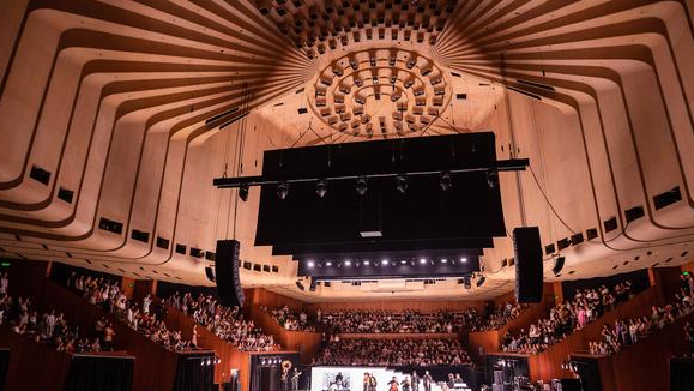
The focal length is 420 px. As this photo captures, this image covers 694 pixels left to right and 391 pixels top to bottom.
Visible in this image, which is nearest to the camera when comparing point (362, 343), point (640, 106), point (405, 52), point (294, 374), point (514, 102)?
point (640, 106)

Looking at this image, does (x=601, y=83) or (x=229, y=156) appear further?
(x=229, y=156)

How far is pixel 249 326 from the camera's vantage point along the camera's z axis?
21135 mm

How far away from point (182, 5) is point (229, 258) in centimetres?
606

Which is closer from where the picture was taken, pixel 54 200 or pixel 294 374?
pixel 54 200

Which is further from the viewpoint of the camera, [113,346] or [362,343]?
[362,343]

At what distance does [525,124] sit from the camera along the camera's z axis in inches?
621

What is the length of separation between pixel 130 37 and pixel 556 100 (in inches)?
465

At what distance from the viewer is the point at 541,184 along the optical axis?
14.8 metres

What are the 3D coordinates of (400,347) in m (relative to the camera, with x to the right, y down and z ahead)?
(3.15, 8.81, 24.06)

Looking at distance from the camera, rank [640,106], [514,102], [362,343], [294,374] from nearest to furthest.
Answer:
[640,106], [514,102], [294,374], [362,343]

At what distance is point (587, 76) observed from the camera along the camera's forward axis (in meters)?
10.7

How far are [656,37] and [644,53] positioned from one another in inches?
22.1

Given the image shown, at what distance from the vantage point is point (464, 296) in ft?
85.8

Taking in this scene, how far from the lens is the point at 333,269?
19.0 meters

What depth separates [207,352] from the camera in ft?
52.1

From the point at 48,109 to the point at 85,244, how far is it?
410cm

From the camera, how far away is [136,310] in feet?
56.3

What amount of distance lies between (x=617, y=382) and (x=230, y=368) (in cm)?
1424

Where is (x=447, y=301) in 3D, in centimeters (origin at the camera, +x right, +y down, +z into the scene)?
(678, 713, 2774)

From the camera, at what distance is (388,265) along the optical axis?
1855 cm

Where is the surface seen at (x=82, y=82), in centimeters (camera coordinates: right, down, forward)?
(-651, -279, 1050)

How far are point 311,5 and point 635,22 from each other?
7243mm
